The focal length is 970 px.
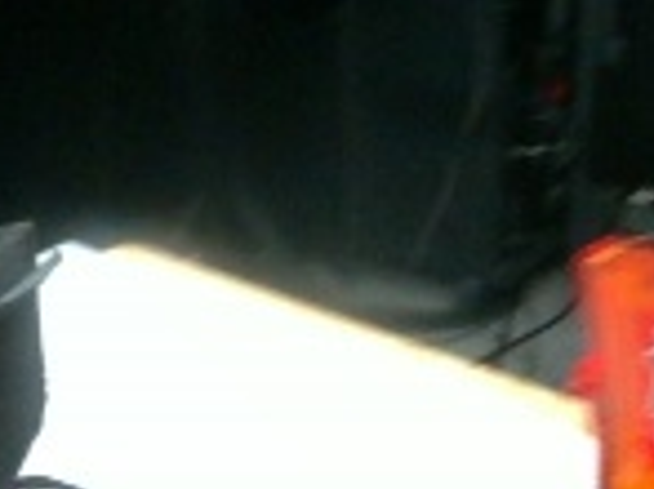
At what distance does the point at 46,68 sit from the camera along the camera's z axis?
1.553 metres

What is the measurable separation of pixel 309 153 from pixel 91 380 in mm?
1112

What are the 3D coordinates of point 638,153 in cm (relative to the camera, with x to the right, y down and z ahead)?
(74.5, -22.0, 235.3)

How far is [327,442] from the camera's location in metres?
0.572

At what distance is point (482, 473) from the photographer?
1.768ft

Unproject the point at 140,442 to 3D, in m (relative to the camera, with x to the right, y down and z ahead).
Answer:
(-0.113, 0.119, 0.579)

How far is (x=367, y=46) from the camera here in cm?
159.3

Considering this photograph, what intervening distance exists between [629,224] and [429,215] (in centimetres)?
69.2

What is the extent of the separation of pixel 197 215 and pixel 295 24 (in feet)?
1.355

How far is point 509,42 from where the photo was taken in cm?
174.5

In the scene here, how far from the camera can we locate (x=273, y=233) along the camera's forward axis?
6.097 feet

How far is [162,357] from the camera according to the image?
666mm

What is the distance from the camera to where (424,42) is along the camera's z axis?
1626 millimetres

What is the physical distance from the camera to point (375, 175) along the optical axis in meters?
1.718

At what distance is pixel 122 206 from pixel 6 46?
15.44 inches

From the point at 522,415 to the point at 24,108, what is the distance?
1.172m

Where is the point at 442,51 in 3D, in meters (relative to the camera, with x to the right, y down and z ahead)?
(0.194, -0.328, 1.646)
